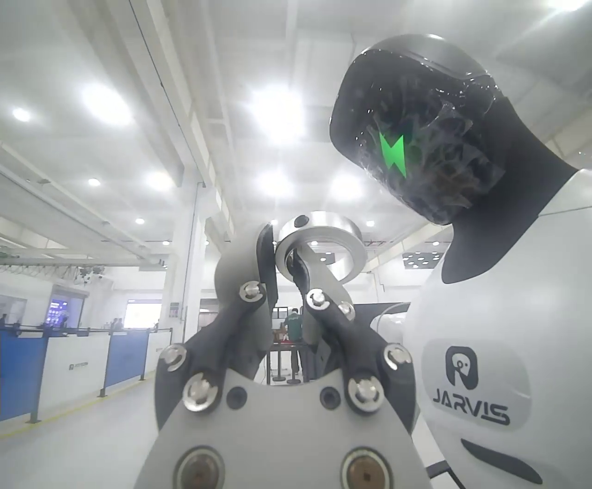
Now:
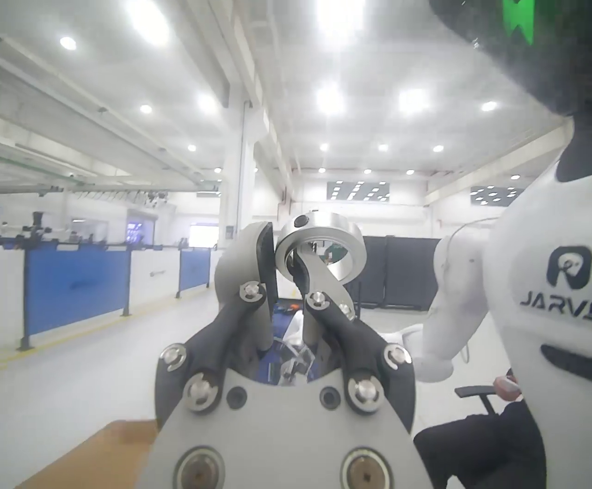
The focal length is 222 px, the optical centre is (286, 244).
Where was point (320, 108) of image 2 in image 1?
[269, 191]
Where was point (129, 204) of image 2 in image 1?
[56, 279]
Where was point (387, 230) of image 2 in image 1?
hidden
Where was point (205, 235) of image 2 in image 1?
[144, 314]
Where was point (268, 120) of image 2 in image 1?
[221, 199]
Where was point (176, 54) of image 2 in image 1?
[132, 138]
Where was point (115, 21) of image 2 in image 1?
[73, 102]
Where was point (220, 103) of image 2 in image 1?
[173, 183]
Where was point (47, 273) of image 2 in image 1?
out of view
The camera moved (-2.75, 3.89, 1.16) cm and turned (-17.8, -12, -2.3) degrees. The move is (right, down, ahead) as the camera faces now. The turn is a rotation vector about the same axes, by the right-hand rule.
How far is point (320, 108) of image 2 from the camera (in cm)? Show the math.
In image 1: (269, 191)
Lens distortion: small
With the camera's turn undone = (269, 191) rotated by (17.8, 12, 2.3) degrees = (321, 109)
Shift in x = 321 − 320 = 1 px, too small to triangulate
Estimated depth ≈ 535.7 cm
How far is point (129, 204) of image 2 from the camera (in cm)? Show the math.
In image 1: (56, 279)
Lens distortion: too large to triangulate
Estimated depth ≈ 604.2 cm
